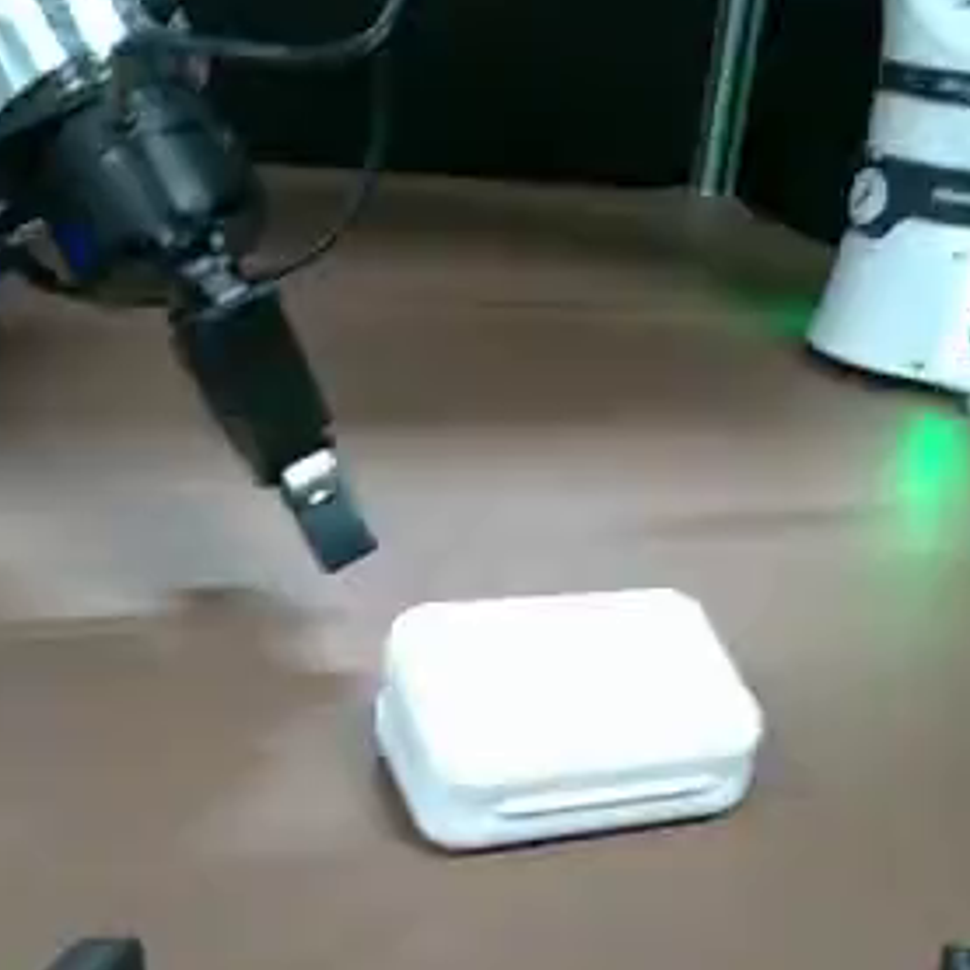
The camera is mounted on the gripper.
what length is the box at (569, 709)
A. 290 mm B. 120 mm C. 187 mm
B

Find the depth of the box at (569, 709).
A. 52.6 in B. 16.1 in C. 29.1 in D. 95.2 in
B

